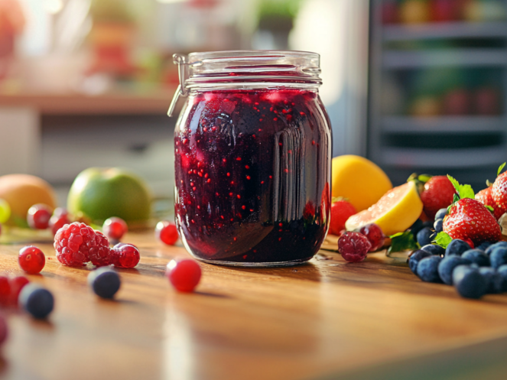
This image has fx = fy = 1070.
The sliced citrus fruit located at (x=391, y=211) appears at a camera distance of 63.7 centimetres.
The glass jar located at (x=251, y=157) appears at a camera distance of 57.8 centimetres.
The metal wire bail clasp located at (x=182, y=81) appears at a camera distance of 63.2 centimetres.
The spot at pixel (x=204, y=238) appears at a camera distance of 59.6 centimetres.
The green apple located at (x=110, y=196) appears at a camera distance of 79.8 centimetres.
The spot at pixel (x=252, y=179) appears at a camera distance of 57.8 centimetres.
